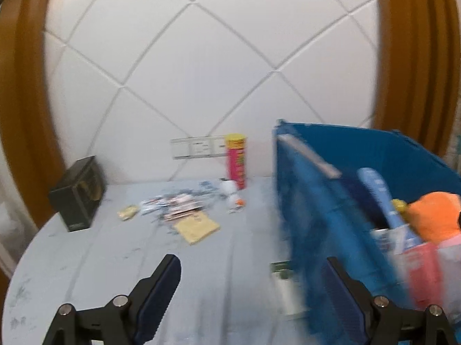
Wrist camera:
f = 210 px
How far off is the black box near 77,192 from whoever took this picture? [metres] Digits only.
0.542
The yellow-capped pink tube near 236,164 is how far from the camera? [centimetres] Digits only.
73.2
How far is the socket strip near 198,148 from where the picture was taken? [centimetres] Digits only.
80.4
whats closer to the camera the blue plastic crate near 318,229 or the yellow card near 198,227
blue plastic crate
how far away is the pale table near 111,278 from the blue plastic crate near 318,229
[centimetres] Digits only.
52.2
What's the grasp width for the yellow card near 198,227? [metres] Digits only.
0.104
